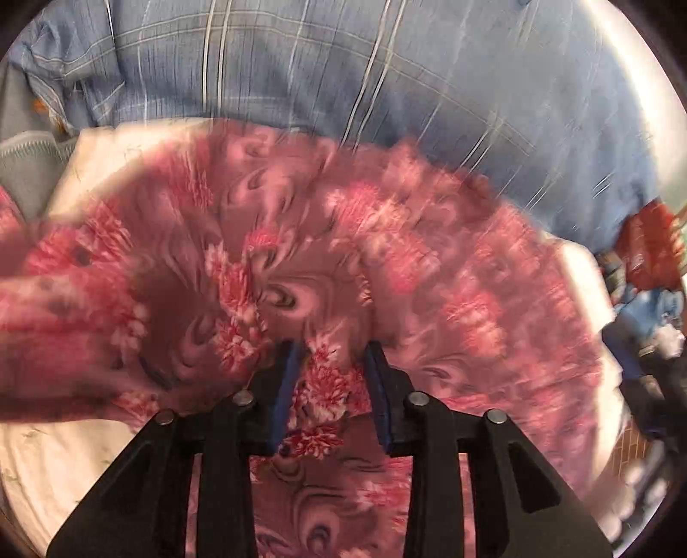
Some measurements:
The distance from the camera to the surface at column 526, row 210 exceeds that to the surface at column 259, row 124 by 100 mm.
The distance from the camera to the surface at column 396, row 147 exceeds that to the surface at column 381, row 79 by 46 mm.
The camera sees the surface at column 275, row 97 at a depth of 171 mm.
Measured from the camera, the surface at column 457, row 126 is 202 mm away.
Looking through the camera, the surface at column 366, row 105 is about 186 mm away.
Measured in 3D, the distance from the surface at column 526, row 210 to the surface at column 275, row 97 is 340 mm.
